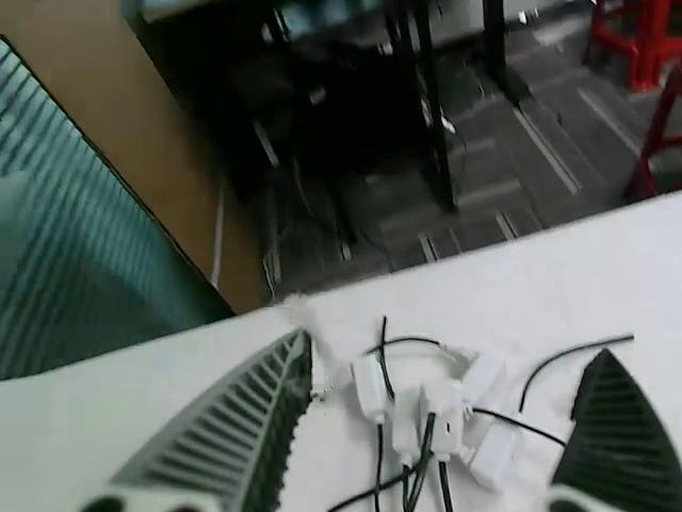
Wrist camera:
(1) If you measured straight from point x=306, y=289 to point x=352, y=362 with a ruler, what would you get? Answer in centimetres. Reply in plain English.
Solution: Taking depth into account, point x=306, y=289 and point x=352, y=362 are 106.2 cm apart.
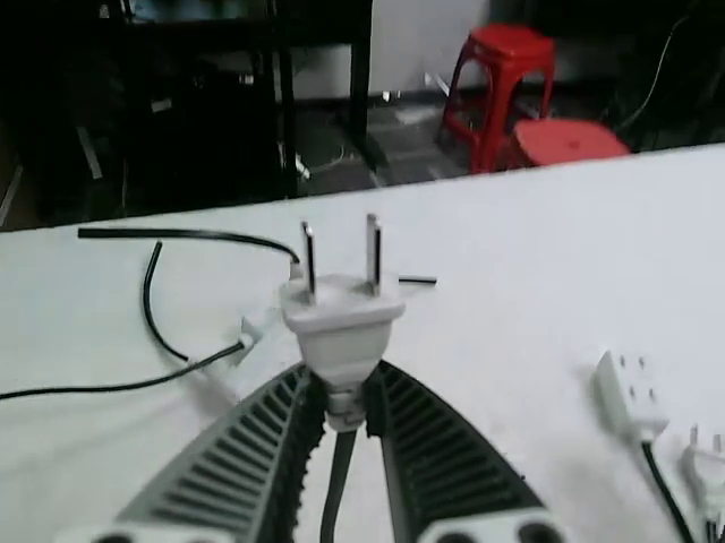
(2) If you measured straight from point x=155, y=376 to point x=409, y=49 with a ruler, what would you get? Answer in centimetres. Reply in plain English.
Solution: Taking depth into account, point x=155, y=376 and point x=409, y=49 are 190.2 cm apart.
